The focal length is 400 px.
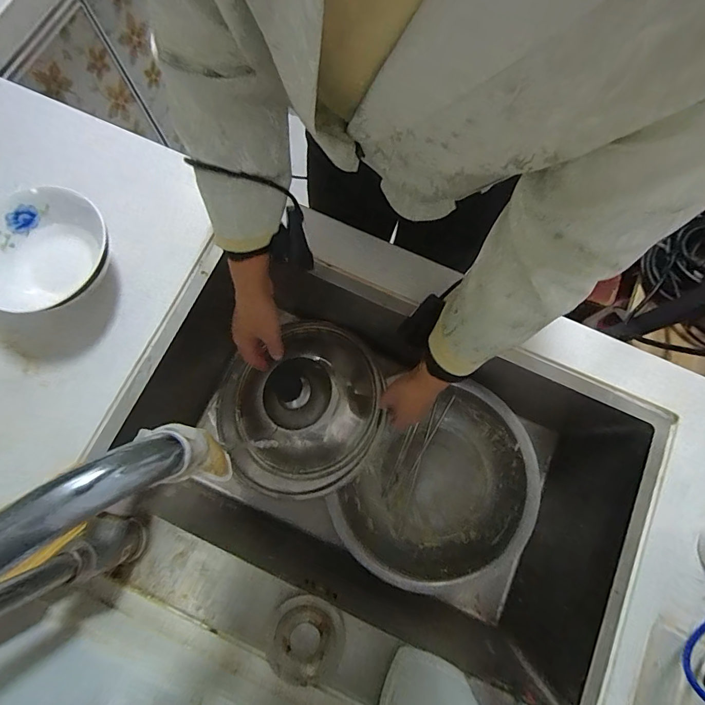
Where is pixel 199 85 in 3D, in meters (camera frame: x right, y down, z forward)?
(-0.123, -0.215, 0.325)

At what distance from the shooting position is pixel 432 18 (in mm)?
214

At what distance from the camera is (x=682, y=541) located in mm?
473

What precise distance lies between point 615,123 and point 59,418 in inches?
23.99

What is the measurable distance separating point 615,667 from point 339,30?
64.5 cm

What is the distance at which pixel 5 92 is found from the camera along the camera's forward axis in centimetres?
59.8

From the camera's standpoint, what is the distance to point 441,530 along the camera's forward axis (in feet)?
2.07

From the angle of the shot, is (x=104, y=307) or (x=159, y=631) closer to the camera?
(x=159, y=631)

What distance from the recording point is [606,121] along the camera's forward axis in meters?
0.20

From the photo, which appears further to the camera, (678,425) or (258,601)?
(678,425)

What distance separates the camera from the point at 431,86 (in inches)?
9.84

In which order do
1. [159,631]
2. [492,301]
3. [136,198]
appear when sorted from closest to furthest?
1. [492,301]
2. [159,631]
3. [136,198]

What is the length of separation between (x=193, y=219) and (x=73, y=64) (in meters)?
0.58

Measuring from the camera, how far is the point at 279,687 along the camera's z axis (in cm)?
43.3

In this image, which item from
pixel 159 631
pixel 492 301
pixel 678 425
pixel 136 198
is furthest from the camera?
pixel 136 198

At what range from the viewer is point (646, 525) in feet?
1.58

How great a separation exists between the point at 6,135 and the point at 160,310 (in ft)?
1.23

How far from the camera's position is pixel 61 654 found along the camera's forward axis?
37.9 centimetres

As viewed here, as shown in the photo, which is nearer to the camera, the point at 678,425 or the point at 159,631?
the point at 159,631

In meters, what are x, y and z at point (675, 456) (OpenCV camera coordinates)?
(0.403, 0.130, 0.503)

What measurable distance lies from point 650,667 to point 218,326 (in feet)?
2.31

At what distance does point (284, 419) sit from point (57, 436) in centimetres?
28.7

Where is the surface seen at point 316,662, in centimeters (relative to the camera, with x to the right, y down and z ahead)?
(-3.8, 33.0, 43.0)
